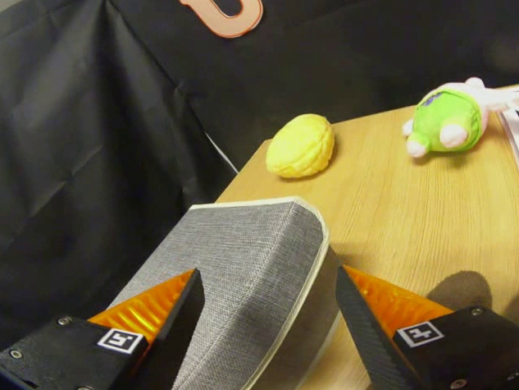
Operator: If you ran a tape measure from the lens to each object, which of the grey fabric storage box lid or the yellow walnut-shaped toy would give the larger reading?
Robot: the yellow walnut-shaped toy
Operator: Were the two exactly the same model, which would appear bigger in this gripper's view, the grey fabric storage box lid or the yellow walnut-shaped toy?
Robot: the grey fabric storage box lid
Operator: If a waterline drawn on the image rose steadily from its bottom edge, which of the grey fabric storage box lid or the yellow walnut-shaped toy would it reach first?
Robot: the grey fabric storage box lid
